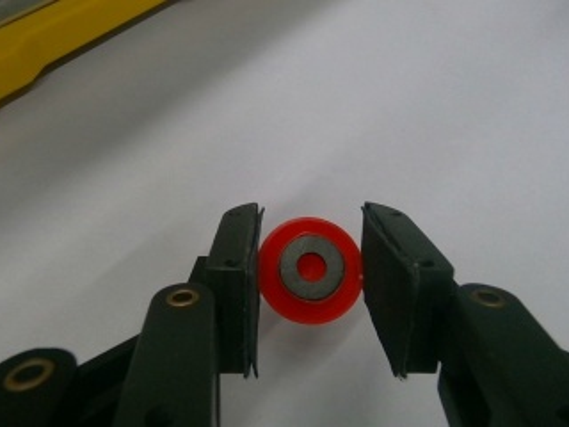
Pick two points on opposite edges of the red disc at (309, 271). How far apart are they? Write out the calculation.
True size ≈ 2.5 cm
Edge pixels: (309, 217), (309, 322)
Apparent size = 322 - 217 = 105 px
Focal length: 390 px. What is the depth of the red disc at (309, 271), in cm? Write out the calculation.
Depth = focal length × true size / apparent size = 390 × 2.5 / 105 = 9.3 cm
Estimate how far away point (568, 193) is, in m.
0.16
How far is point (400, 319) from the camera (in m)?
0.07
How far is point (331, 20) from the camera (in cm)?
19.9
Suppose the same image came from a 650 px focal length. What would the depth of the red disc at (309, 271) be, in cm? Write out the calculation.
Depth = focal length × true size / apparent size = 650 × 2.5 / 105 = 15.5 cm
